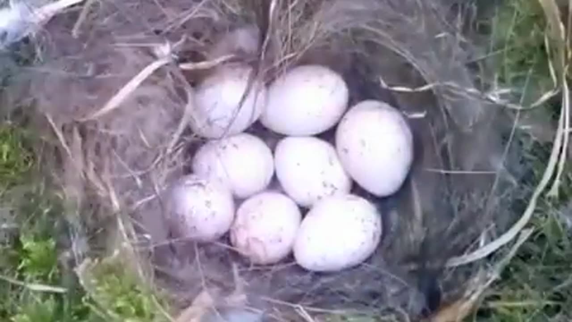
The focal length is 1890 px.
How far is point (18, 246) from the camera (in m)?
0.300
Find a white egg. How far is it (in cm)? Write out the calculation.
Location: (376, 146)
Edges: (362, 101), (389, 194)
Size in pixels = sqrt((389 - 362)^2 + (194 - 101)^2) = 97 px
Physical size ≈ 1.6 cm
Depth = focal length * physical size / size in pixels = 1890 * 1.6 / 97 = 31.2 cm
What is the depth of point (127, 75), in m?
0.305
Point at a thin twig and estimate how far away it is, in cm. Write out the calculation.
Location: (128, 88)
Edges: (82, 120), (170, 57)
Size in pixels = sqrt((170 - 82)^2 + (120 - 57)^2) = 108 px
Physical size ≈ 1.7 cm
Depth = focal length * physical size / size in pixels = 1890 * 1.7 / 108 = 29.8 cm
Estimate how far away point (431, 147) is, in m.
0.310
